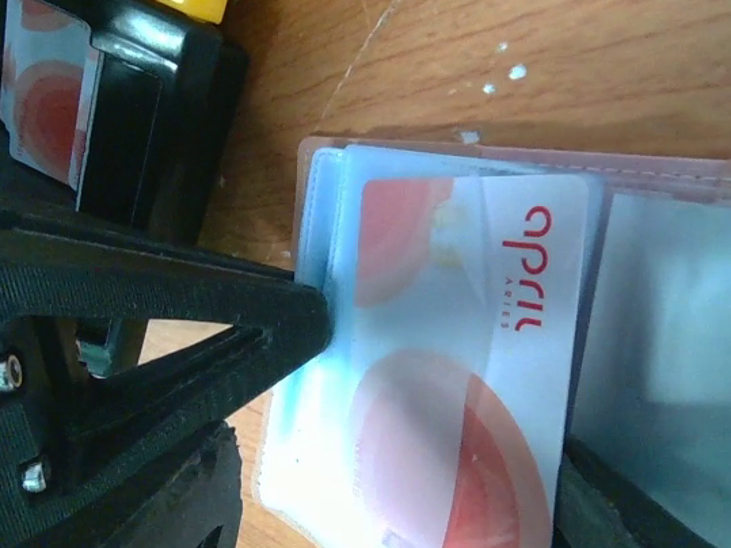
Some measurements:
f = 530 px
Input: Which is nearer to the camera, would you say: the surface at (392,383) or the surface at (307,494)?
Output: The surface at (392,383) sits closer.
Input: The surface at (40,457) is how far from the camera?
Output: Depth: 9.8 centimetres.
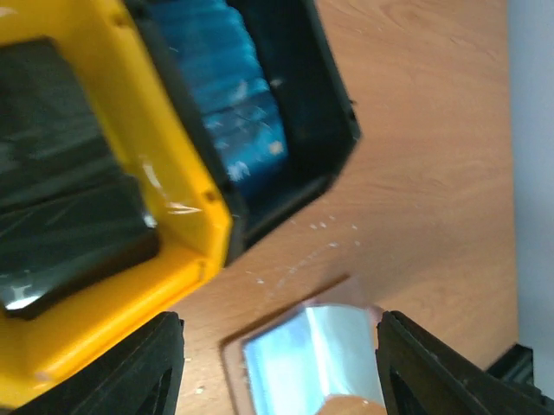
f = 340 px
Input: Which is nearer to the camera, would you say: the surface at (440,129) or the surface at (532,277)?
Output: The surface at (440,129) sits closer.
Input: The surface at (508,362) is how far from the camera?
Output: Depth: 59.0 centimetres.
